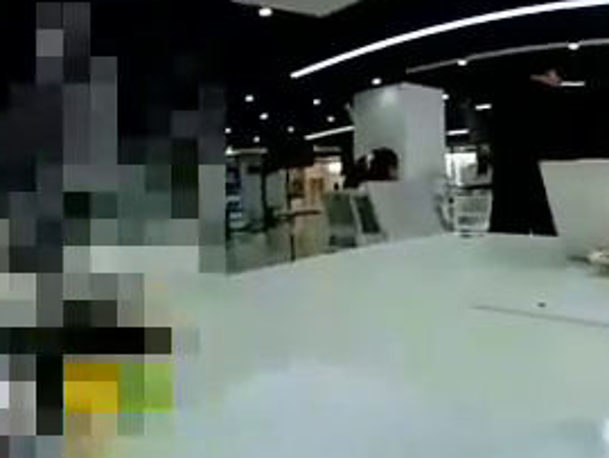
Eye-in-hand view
How far does the camera sit from the point at x=526, y=249 (cm)? Answer in JSON.
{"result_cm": 75.4}
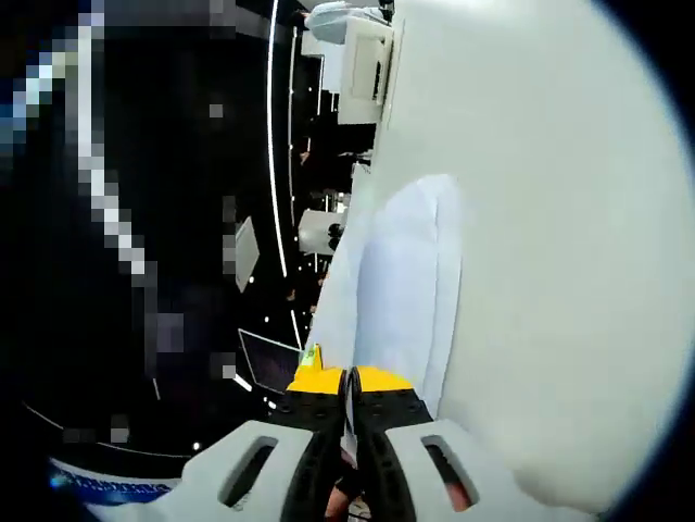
How far does the camera sit from the point at x=219, y=125 (cm)? Answer in JSON.
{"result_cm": 246.3}
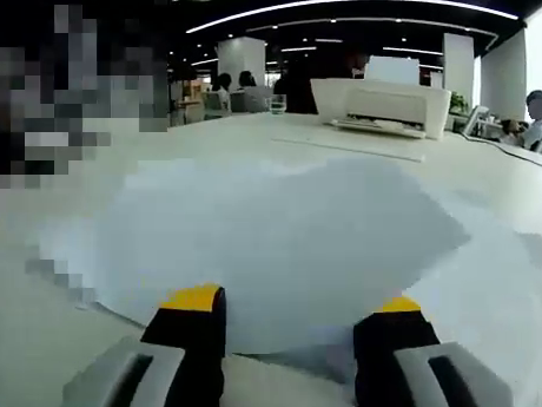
How far does the camera sit from the papers near x=276, y=240 (cm)? Answer in JSON.
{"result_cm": 17.8}
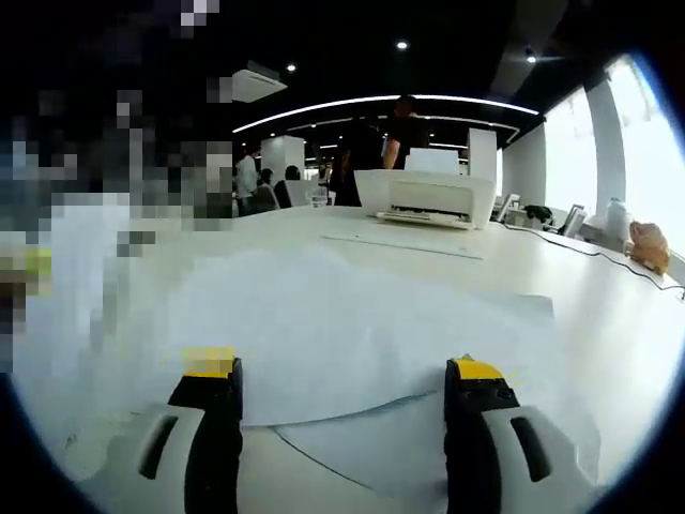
How far does the camera sit from the papers near x=353, y=331 (cm)? Answer in JSON.
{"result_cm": 15.6}
